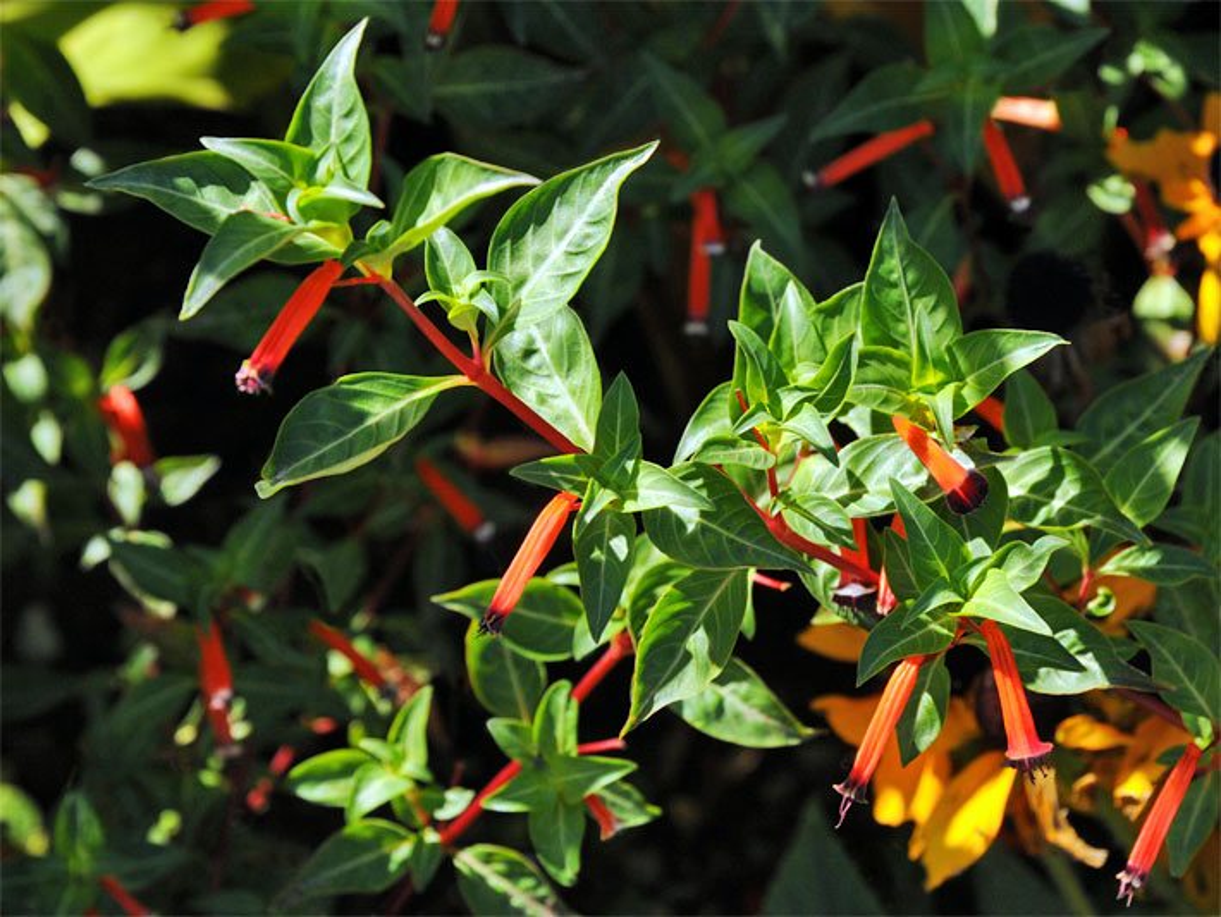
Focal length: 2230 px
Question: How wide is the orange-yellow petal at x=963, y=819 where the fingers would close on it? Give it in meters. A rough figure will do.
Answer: 0.01 m

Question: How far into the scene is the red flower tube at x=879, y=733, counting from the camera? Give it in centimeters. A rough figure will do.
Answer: 32 cm

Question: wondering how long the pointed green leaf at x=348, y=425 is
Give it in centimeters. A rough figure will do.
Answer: 3 cm

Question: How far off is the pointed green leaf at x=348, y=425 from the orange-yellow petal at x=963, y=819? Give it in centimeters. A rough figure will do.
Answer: 13 cm

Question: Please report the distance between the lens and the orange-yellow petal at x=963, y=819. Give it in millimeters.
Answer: 373 mm

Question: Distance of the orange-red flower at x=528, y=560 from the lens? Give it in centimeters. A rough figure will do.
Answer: 32 cm

